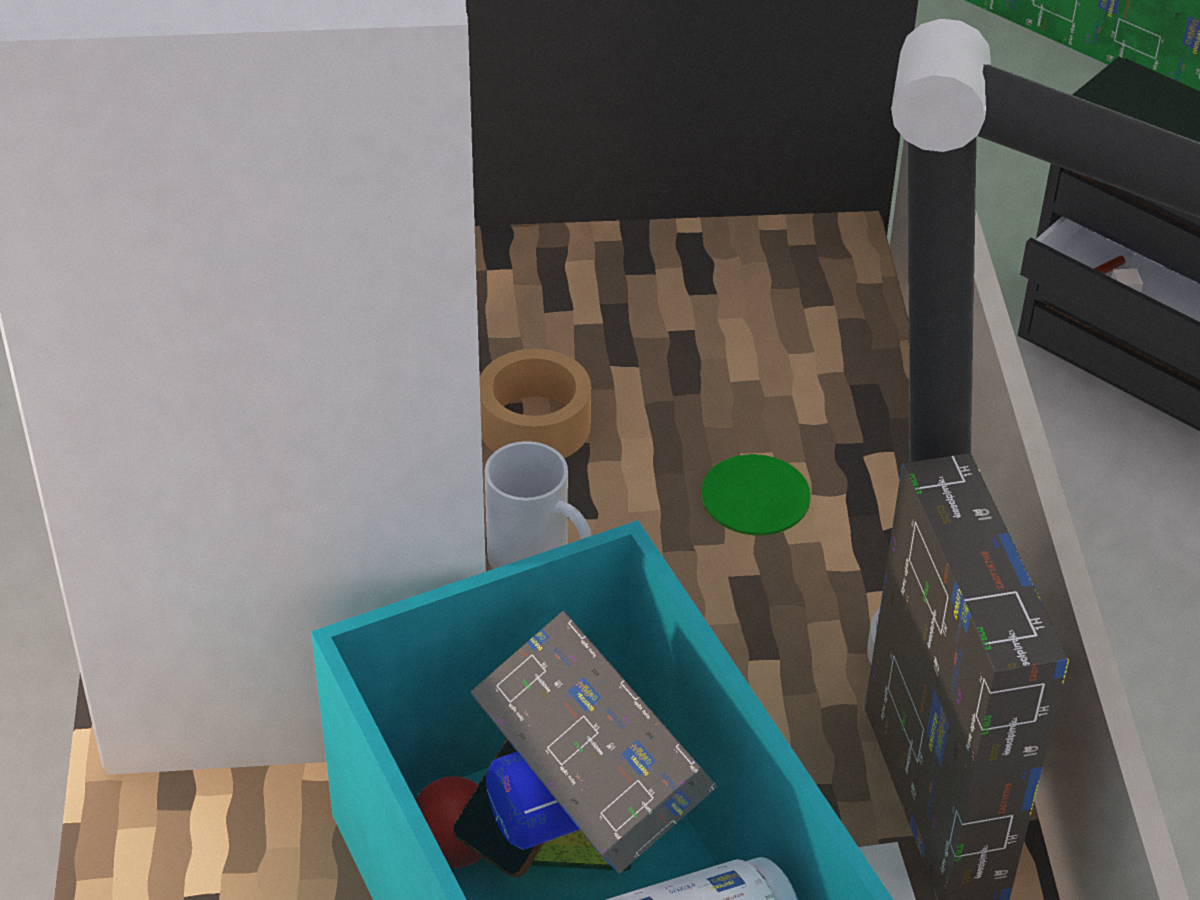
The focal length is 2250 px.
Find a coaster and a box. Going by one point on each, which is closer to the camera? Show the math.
Coaster: pixel (755, 494), depth ≈ 200.8 cm
Box: pixel (592, 742), depth ≈ 155.8 cm
Depths: 155.8 < 200.8
Closer: box
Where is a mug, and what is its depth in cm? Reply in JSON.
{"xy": [527, 503], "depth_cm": 186.6}
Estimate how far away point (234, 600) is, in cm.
165.2
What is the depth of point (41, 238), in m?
1.403
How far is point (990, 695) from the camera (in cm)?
152.0
